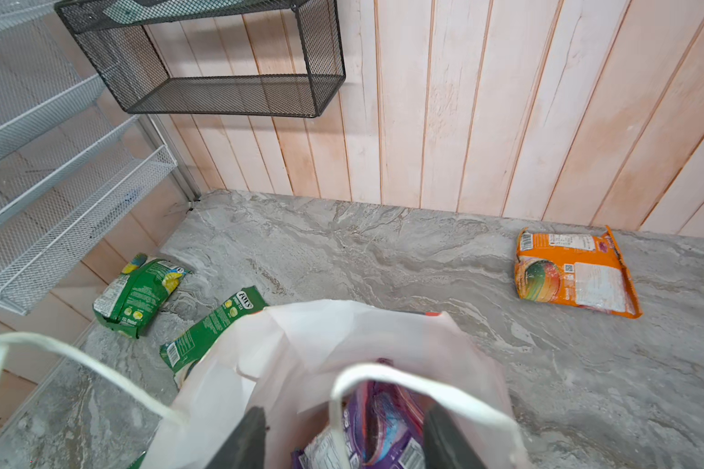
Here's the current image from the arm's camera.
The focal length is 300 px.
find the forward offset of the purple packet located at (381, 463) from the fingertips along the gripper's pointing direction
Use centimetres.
roughly 6.8 cm
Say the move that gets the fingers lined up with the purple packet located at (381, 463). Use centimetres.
3.0 cm right; 13.9 cm down
